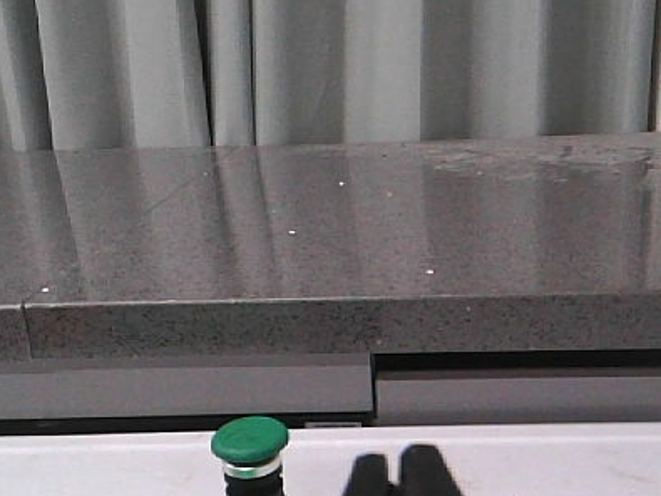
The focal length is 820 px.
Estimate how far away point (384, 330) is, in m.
0.538
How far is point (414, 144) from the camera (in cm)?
110.7
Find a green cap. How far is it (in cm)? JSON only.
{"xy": [253, 439], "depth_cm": 40.8}
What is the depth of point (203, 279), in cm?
58.1
